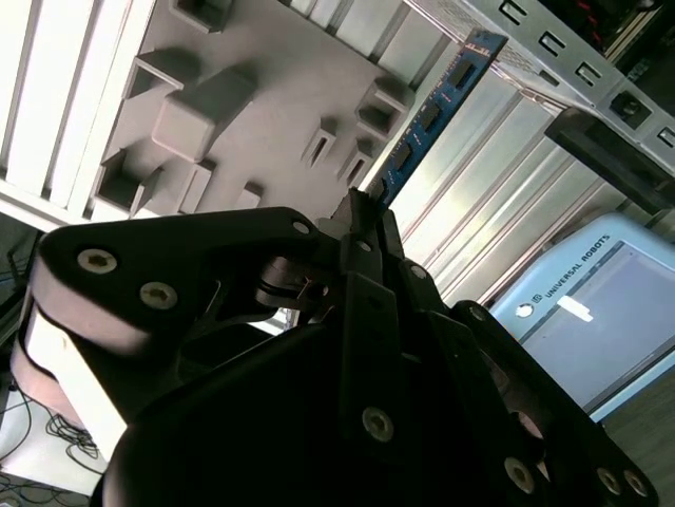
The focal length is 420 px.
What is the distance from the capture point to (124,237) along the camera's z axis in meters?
0.084

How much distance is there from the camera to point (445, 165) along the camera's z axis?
374mm

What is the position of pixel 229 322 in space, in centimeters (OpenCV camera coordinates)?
(-2.6, 1.7, 10.0)

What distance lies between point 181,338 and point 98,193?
32.8cm

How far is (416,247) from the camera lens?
1.375ft

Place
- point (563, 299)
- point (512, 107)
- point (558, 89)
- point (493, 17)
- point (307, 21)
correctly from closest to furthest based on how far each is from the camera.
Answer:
1. point (493, 17)
2. point (558, 89)
3. point (307, 21)
4. point (512, 107)
5. point (563, 299)

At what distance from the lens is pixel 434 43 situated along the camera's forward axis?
0.322 meters

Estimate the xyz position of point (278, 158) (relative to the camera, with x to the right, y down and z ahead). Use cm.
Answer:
(-5.0, -8.0, 36.7)

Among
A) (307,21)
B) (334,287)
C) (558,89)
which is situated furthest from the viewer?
(307,21)

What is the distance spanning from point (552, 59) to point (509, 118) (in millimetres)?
189

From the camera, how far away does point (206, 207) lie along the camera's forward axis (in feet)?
1.286

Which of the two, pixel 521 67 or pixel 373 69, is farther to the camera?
pixel 373 69

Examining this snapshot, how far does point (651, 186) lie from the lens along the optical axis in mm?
229

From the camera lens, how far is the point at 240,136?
0.357m

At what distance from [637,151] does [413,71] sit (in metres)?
0.177

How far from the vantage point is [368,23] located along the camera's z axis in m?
0.316

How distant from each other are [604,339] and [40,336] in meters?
0.515

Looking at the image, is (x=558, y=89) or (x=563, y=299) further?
(x=563, y=299)

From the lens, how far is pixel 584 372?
0.475 meters

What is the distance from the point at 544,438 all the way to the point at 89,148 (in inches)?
16.04

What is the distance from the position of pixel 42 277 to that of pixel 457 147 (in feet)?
1.135

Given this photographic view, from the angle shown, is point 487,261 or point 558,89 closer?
point 558,89

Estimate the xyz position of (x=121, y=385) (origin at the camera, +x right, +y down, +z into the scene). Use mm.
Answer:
(-35, 22, 68)
